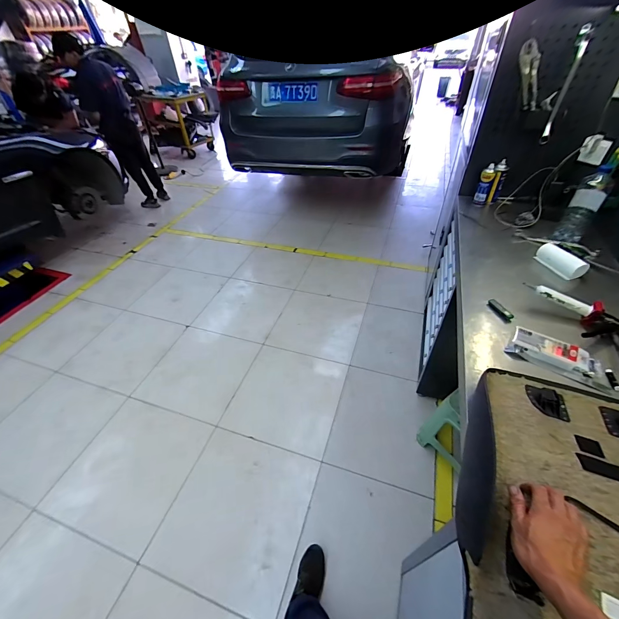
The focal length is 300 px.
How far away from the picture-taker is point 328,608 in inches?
41.52

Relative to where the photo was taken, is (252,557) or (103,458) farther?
(103,458)

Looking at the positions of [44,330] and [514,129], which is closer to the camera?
[514,129]

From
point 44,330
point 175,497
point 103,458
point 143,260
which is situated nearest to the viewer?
point 175,497

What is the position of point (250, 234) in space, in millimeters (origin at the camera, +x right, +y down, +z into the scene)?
(-559, -706, 2799)

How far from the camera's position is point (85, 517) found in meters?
1.320

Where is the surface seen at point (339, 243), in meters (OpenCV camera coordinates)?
(0.265, -0.587, 2.648)

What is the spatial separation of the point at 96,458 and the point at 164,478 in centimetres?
37.9

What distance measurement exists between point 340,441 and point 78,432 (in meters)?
1.377

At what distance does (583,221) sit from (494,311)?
53.2 centimetres

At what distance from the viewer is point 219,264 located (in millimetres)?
2508

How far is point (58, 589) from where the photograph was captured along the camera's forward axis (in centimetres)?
116.1

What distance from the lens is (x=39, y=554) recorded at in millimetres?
1214

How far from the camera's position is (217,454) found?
1492mm

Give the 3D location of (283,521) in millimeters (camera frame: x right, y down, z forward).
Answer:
(-110, 911, 1278)

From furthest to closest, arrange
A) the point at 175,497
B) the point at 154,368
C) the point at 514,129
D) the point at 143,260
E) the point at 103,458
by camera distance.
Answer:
the point at 143,260
the point at 154,368
the point at 103,458
the point at 175,497
the point at 514,129

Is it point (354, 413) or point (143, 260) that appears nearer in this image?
point (354, 413)

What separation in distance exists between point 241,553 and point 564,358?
53.45 inches

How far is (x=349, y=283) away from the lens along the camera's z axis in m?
2.339

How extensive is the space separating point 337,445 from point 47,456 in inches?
56.74

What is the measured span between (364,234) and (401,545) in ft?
7.080

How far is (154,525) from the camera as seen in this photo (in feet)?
4.308

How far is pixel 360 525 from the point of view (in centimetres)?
123.7
